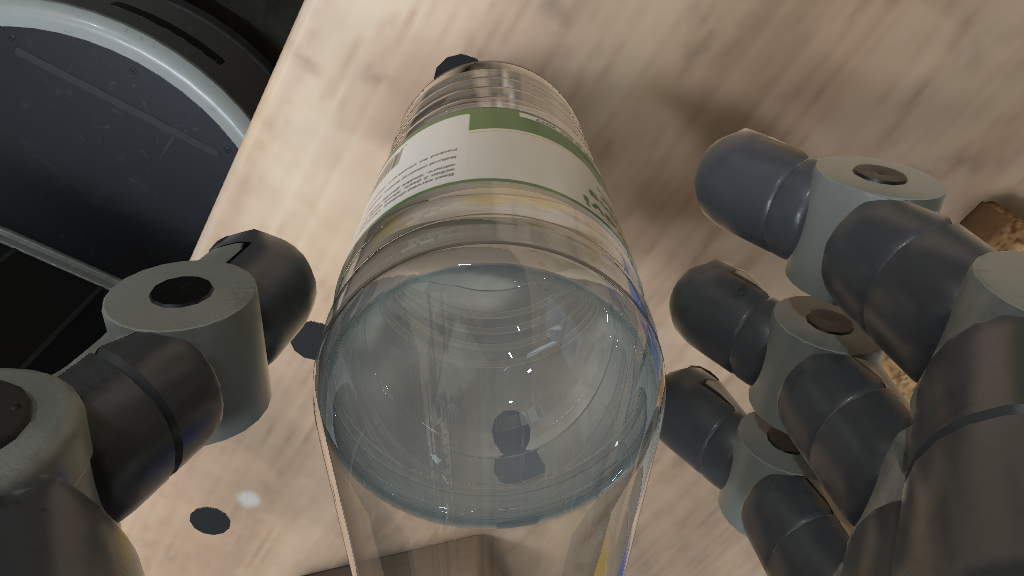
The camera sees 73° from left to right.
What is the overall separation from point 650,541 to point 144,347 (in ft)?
0.955

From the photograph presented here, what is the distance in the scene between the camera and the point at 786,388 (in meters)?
0.130

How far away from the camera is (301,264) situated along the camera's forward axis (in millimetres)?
150

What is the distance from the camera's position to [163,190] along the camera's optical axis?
900mm

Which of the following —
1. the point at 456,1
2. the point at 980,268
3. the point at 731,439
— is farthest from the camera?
the point at 456,1

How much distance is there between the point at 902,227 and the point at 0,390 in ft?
0.429

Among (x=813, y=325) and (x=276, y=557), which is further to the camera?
(x=276, y=557)

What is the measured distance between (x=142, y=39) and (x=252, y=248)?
0.822 m

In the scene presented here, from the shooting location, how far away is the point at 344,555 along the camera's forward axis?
1.133 feet

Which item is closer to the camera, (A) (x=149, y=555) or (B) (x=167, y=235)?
(A) (x=149, y=555)

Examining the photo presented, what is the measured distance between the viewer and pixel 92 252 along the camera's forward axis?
94.1 cm

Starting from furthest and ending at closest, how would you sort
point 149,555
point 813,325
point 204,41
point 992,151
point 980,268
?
point 204,41 > point 149,555 > point 992,151 > point 813,325 > point 980,268

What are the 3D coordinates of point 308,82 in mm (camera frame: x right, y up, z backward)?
(-67, 68, -230)

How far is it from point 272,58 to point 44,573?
1.117 meters

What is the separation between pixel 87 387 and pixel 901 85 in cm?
24.9

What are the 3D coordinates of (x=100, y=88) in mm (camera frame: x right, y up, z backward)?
(-492, 238, -833)

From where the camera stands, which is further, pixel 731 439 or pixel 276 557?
pixel 276 557

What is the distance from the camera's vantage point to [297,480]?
319 millimetres

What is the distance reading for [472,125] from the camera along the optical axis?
16.1 cm

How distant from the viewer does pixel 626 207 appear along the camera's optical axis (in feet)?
0.838

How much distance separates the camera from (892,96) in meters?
0.237

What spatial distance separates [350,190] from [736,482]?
16.4 centimetres

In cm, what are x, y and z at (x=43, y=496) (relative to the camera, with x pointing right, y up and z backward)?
(-5.6, -2.5, -8.3)
